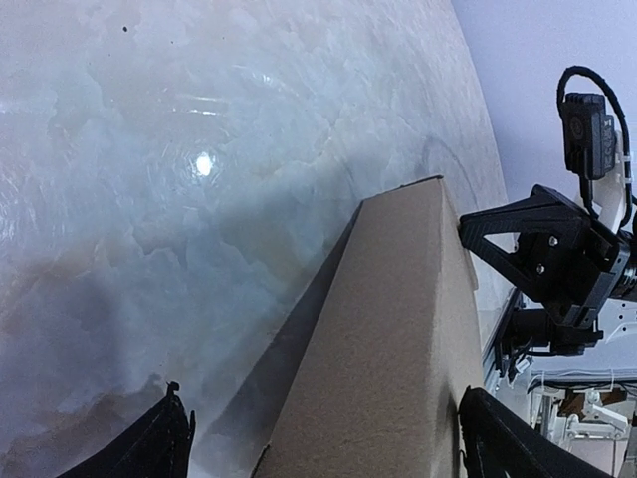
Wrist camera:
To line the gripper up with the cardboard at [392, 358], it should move 21 mm to the right and 9 mm up.
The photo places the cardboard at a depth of 103 mm.
